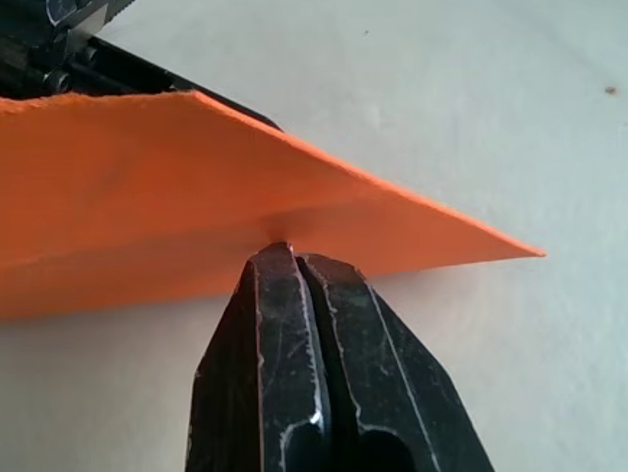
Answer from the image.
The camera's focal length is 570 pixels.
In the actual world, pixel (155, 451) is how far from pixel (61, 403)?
0.024 metres
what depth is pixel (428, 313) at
0.145 metres
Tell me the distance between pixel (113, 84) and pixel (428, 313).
0.095 metres
